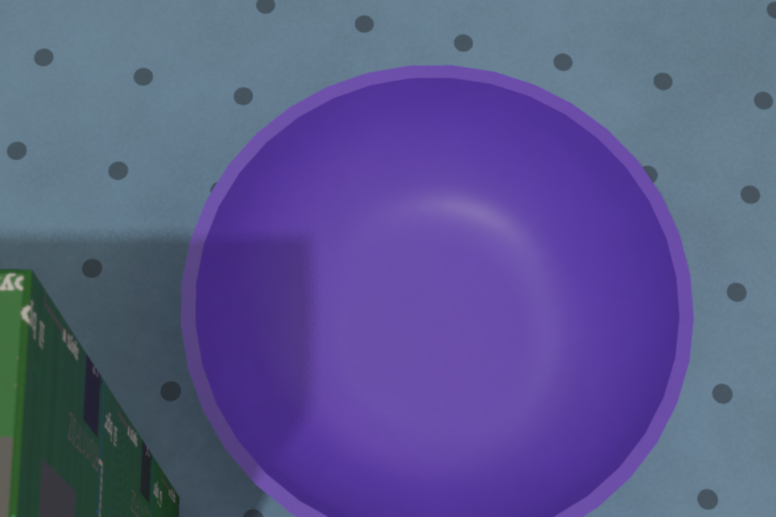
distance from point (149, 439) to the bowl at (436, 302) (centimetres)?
7.1 cm
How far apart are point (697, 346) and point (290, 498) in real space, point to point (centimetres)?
10.4 cm
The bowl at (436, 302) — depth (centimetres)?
36.3 cm
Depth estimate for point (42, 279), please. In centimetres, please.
36.7 cm
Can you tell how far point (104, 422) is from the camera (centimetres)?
24.4 cm
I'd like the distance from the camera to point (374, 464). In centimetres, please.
34.9 cm
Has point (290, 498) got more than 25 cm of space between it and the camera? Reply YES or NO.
YES
